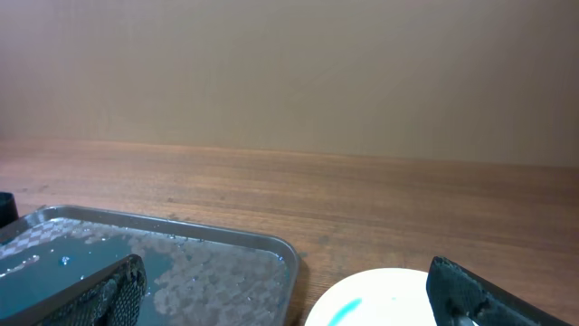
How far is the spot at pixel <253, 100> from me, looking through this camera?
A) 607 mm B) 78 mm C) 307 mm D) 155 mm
A)
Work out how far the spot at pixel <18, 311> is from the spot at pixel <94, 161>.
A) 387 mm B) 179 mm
A)
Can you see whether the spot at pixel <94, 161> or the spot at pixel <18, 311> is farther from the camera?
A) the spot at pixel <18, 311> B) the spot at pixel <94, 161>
B)
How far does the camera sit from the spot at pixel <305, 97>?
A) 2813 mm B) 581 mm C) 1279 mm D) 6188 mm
B)
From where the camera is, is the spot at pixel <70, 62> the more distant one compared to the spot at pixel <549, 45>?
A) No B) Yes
B)
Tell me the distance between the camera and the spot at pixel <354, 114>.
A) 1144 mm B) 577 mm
B)
